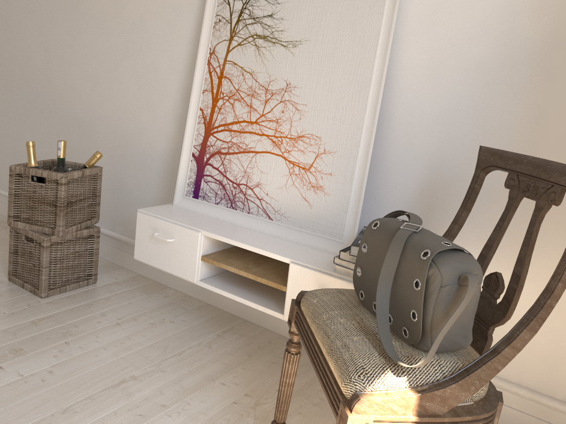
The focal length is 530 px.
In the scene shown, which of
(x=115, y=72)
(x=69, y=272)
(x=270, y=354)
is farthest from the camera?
(x=115, y=72)

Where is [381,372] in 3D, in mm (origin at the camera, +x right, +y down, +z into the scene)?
(189, 307, 1053)

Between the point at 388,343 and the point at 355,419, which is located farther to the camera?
the point at 388,343

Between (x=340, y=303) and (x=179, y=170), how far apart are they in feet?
3.73

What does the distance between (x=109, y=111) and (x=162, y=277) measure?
884mm

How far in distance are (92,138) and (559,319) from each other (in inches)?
89.1

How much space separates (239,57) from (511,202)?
120 cm

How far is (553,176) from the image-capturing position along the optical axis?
1184mm

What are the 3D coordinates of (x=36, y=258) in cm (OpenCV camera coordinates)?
(-105, 20, 228)

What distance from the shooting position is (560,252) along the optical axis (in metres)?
1.59

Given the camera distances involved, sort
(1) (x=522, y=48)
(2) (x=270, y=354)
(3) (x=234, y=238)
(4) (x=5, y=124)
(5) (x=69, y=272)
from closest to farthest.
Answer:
1. (1) (x=522, y=48)
2. (3) (x=234, y=238)
3. (2) (x=270, y=354)
4. (5) (x=69, y=272)
5. (4) (x=5, y=124)

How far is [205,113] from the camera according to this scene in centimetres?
215

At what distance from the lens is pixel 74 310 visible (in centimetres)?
221

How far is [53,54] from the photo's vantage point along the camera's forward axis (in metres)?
2.87

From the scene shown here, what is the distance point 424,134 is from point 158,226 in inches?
41.3

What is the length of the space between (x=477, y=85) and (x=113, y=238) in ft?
6.33

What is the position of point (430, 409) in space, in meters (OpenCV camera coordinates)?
(0.28, 0.37, 1.05)

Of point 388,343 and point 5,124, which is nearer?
point 388,343

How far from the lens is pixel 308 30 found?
1873 millimetres

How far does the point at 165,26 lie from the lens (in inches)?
93.1

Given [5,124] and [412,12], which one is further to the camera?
[5,124]

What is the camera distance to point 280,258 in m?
1.76

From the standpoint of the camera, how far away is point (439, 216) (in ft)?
5.82
